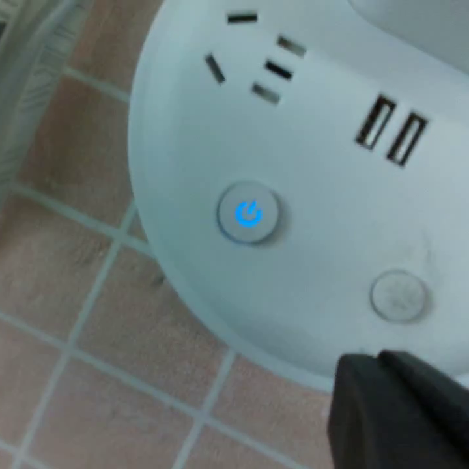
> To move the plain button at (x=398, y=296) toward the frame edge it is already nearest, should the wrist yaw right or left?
Left.
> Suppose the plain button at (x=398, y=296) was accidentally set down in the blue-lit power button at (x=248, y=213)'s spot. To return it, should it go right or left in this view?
Right.
